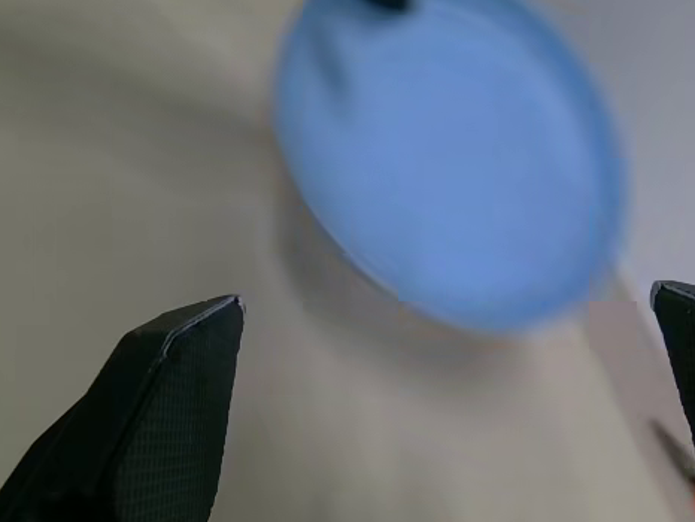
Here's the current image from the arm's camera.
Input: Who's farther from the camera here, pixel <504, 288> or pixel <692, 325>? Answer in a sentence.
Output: Of pixel <504, 288> and pixel <692, 325>, the one sitting further away is pixel <504, 288>.
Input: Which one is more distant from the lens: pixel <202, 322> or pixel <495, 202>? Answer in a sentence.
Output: Depth comparison of pixel <202, 322> and pixel <495, 202>: the farther is pixel <495, 202>.
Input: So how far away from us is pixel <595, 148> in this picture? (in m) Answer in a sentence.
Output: Along the camera's viewing axis, pixel <595, 148> is 0.319 metres out.
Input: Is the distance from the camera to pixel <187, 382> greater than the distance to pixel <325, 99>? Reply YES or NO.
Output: NO
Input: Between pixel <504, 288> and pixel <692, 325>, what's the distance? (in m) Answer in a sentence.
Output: A string stretched from pixel <504, 288> to pixel <692, 325> would measure 0.200 metres.
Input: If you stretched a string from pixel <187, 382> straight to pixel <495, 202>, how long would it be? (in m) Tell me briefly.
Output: Straight-line distance, pixel <187, 382> to pixel <495, 202>: 0.248 metres.
